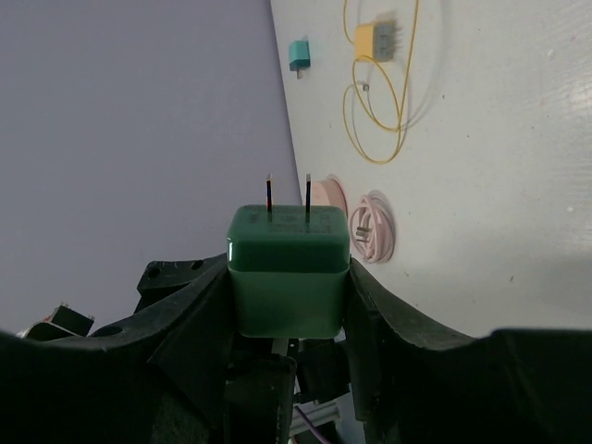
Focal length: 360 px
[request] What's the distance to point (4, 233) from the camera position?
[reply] roughly 66.9 cm
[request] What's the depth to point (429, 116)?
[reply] roughly 37.1 cm
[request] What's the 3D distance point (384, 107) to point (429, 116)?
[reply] roughly 8.7 cm
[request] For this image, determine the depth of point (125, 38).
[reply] roughly 72.2 cm
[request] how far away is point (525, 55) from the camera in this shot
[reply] roughly 26.1 cm
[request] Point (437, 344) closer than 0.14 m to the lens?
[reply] yes
